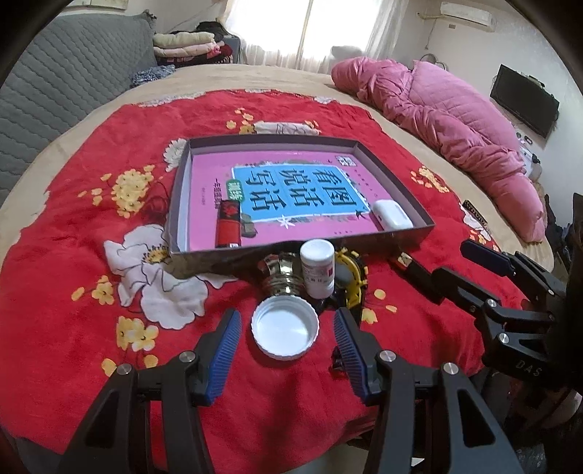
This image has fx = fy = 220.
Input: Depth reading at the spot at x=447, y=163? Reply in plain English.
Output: The spot at x=447, y=163 sits 591 mm from the camera.
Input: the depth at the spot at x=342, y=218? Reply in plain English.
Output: The estimated depth of the spot at x=342, y=218 from the camera is 264 mm.
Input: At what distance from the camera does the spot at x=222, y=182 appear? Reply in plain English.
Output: From the viewpoint of this photo, the spot at x=222, y=182 is 273 mm away.
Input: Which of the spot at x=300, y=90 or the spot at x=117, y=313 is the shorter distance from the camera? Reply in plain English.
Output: For the spot at x=300, y=90 versus the spot at x=117, y=313, closer to the camera is the spot at x=117, y=313.
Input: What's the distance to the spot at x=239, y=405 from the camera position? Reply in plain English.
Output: Relative to the camera, the spot at x=239, y=405 sits at a depth of 131 mm.
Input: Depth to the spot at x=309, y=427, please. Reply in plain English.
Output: The z-distance from the camera to the spot at x=309, y=427 is 129 mm.
